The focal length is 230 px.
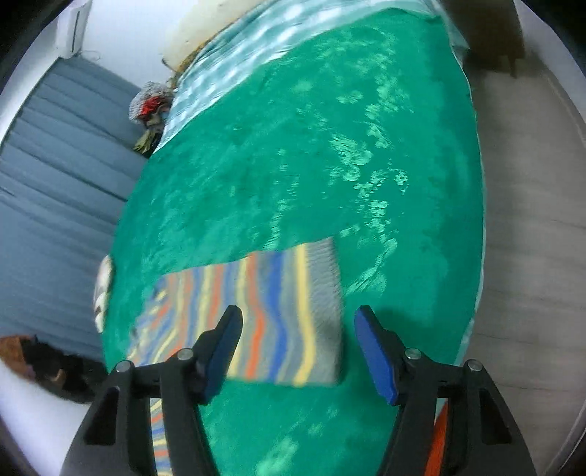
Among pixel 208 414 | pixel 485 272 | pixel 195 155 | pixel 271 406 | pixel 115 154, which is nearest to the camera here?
pixel 485 272

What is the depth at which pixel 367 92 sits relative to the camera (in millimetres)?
191

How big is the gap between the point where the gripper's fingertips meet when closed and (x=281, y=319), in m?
0.048

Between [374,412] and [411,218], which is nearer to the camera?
[374,412]

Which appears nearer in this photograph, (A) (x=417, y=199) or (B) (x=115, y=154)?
(A) (x=417, y=199)

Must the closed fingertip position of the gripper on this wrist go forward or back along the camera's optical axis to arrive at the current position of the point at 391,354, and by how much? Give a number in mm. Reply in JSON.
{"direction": "back", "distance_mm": 57}

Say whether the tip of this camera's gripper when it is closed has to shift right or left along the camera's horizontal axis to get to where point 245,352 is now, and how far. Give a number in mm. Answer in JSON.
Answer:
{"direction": "left", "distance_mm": 45}

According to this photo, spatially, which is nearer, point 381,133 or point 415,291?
point 415,291

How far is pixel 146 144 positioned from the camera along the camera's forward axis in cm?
159.6

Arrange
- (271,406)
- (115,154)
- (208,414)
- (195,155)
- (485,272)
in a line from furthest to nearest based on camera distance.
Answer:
(115,154)
(195,155)
(208,414)
(271,406)
(485,272)

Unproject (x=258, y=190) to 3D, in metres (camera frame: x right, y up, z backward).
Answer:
(-0.041, 0.065, -0.252)

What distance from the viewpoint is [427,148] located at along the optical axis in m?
0.135

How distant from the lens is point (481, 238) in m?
0.099

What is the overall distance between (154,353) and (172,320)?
0.102m

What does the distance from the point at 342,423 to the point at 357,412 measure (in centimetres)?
1.2

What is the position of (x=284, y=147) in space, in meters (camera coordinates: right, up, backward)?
(-0.010, 0.116, -0.246)

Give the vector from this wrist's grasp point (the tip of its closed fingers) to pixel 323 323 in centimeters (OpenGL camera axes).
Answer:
(1.9, -1.6, -2.0)

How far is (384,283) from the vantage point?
0.132m

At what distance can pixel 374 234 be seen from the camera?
0.482 ft

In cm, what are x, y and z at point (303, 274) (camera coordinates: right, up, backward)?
(0.7, -2.1, -17.4)

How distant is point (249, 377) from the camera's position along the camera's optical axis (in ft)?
0.560

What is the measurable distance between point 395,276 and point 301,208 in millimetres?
102

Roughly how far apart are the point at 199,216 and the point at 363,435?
34.7cm

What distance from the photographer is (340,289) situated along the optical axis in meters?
0.151

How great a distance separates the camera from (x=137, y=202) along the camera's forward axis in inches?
33.13

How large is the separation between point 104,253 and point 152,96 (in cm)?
148.2

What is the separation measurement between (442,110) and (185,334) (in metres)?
0.378
